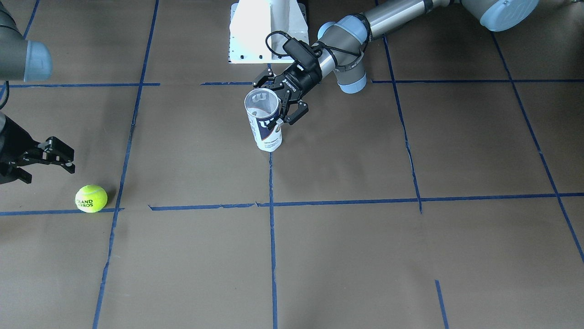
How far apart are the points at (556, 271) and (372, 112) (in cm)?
62.9
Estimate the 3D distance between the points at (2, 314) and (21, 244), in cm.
15.3
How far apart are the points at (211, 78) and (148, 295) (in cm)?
63.9
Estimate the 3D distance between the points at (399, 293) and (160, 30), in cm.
108.2
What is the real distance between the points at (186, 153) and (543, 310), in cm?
98.5
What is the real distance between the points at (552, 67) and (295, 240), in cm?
106.1
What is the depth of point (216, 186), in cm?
84.7
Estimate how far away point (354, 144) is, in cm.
92.1
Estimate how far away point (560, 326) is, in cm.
74.7
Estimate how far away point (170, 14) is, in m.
1.09
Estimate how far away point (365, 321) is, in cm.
73.0
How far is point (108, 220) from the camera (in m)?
0.80
